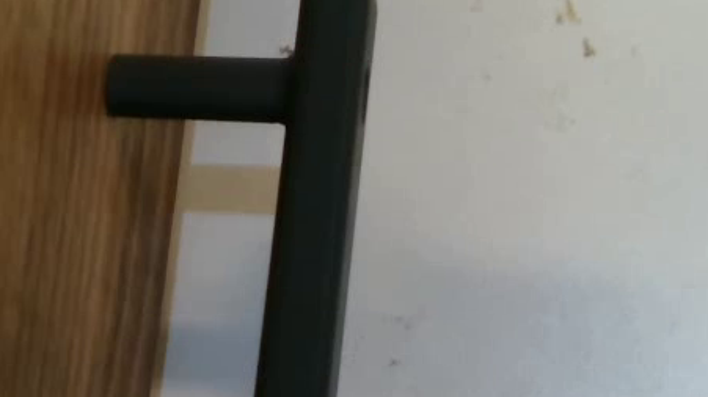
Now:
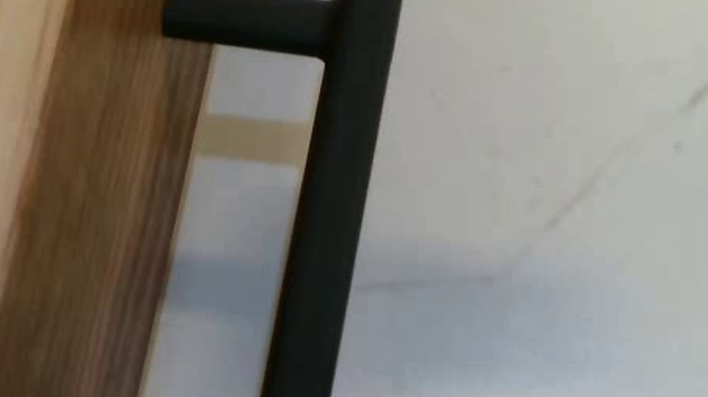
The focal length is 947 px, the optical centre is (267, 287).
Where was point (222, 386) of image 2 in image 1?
out of view
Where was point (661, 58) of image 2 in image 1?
out of view
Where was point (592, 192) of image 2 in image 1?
out of view
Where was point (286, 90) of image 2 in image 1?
[643, 140]
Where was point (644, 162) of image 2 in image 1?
out of view
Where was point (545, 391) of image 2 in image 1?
out of view
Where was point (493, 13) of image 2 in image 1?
out of view
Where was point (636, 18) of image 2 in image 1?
out of view
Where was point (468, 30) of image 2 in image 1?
out of view
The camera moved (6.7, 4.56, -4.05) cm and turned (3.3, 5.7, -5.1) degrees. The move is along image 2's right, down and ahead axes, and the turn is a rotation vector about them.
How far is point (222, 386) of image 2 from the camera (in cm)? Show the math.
Match in image 1: out of view, so can't triangulate
Depth: about 27.2 cm
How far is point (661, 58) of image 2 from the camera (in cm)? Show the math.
Match in image 1: out of view, so can't triangulate
Depth: about 28.1 cm
